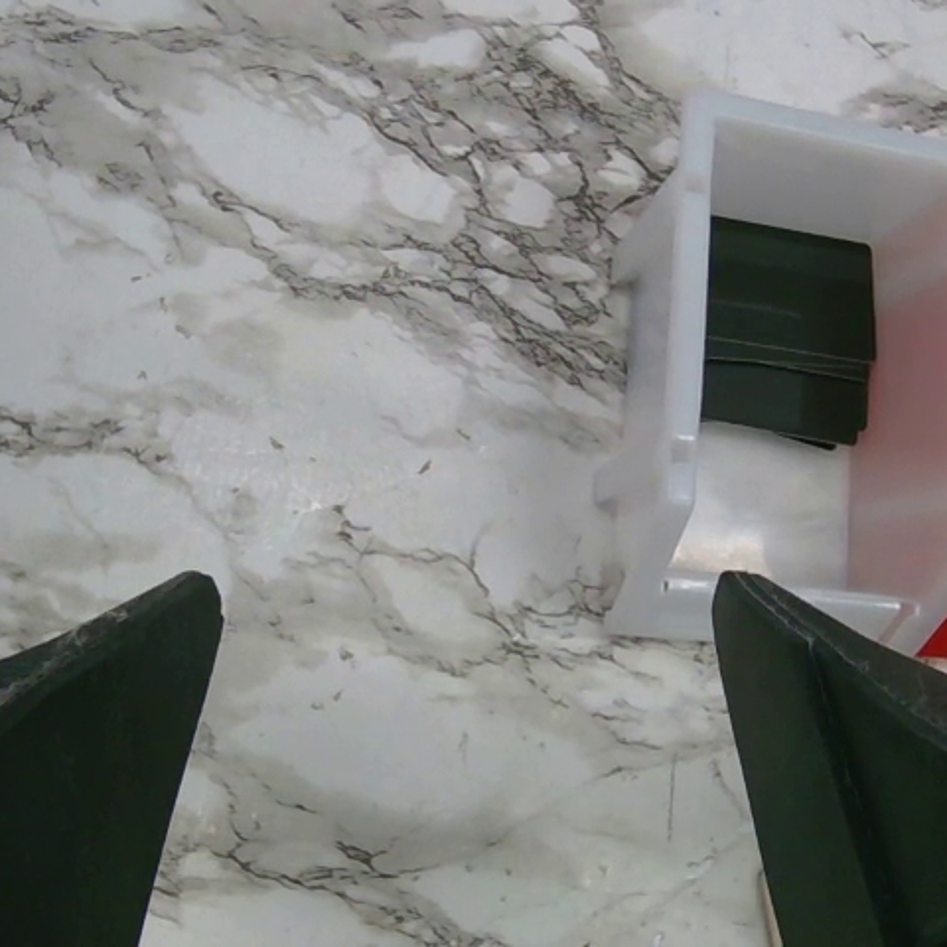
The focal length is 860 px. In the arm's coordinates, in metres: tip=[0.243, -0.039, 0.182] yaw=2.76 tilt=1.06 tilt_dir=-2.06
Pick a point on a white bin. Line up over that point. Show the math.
White bin: at (871, 521)
Spot straight below the gripper: (401, 617)
Error right in the picture ≈ 0.182 m
Error up in the picture ≈ 0.037 m
Picture right, in the arm's axes = (cos(yaw), sin(yaw)) = (cos(2.76), sin(2.76)) = (-0.928, 0.372)
Picture up, in the arm's axes = (-sin(yaw), cos(yaw)) = (-0.372, -0.928)
Move = error right × picture right + error up × picture up = 0.182 × (-0.928, 0.372) + 0.037 × (-0.372, -0.928) = (-0.183, 0.033) m
Target = tip + move = (0.243, -0.039) + (-0.183, 0.033) = (0.060, -0.006) m
Length of the move = √((-0.183)² + 0.033²) = 0.186 m
Lined up before moving (within 0.02 m)? 0.186 ≥ 0.02, so no
